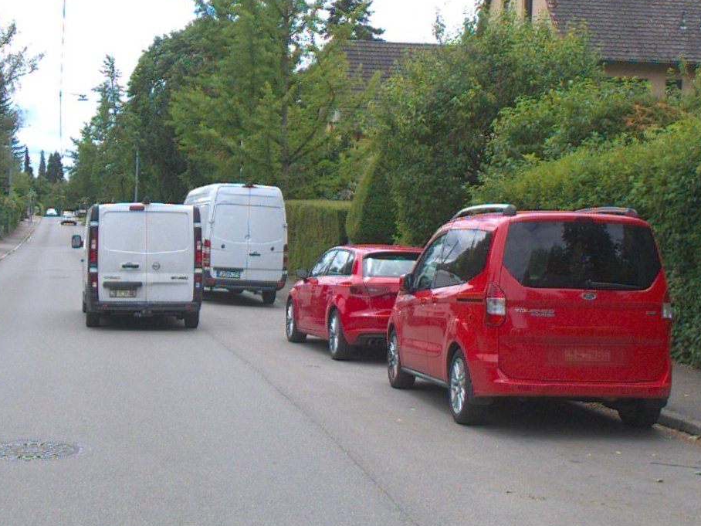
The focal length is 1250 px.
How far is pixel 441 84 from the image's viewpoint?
25.3 m

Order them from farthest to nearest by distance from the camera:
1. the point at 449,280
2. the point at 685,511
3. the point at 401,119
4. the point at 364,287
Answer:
the point at 401,119
the point at 364,287
the point at 449,280
the point at 685,511

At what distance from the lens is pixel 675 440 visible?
1005cm

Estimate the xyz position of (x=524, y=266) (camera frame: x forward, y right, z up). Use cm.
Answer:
(1000, 136, -2)

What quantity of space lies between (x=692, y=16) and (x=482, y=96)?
1271 centimetres

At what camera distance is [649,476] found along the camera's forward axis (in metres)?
8.36

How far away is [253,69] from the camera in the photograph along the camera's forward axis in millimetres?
45533

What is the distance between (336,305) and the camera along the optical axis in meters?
16.2

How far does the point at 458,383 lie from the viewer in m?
10.6

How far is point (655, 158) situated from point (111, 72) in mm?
65657

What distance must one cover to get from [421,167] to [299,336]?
344 inches

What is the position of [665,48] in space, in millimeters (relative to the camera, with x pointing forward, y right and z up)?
(33928, 8316, 5440)

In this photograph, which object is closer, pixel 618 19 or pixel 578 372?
pixel 578 372

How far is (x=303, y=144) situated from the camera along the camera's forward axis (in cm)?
4693

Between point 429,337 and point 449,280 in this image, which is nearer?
point 449,280

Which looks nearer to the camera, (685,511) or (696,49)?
(685,511)

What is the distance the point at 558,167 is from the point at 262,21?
97.2ft

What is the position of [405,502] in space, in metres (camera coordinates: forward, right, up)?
(7.16, 0.31, -1.29)

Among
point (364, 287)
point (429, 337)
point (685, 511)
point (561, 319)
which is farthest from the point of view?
point (364, 287)

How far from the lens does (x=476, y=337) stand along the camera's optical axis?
10.2 m

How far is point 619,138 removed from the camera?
55.0 feet

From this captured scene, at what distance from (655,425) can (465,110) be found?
15.0 metres

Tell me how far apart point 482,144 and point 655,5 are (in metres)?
12.3
